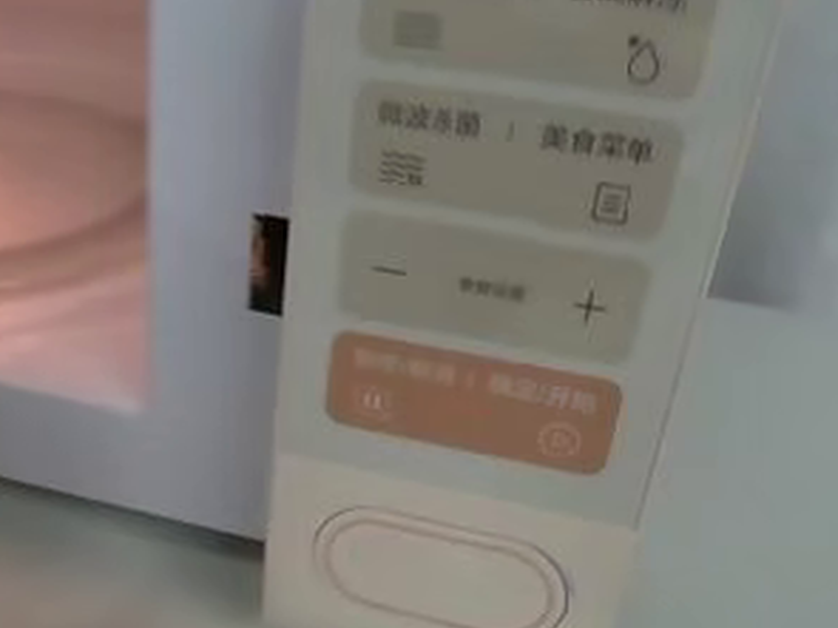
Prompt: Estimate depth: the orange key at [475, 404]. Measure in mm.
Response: 231 mm

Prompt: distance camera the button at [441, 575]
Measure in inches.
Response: 10.0 in

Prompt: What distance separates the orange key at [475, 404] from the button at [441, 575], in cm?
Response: 4.7 cm

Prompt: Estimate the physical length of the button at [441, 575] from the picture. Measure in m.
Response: 0.058 m

